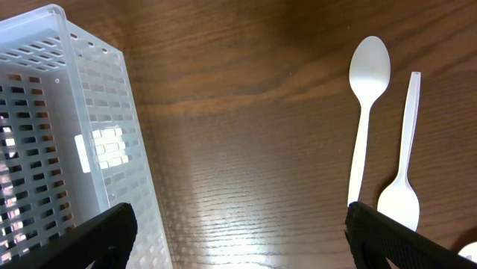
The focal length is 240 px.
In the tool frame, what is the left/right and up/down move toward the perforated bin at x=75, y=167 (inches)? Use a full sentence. In the gripper's own frame, pointing the fingers straight at the perforated bin at x=75, y=167 calls for a shift of 8 in left and 3 in down.
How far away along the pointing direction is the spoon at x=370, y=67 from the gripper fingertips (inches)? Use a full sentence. The along-axis distance from the fingertips to the spoon at x=370, y=67 works out to 7 in.
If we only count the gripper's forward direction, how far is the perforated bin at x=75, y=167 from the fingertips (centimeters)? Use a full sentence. Along the gripper's pointing direction, the perforated bin at x=75, y=167 lies ahead of the fingertips by 17 cm.
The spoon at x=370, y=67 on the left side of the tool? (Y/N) N.
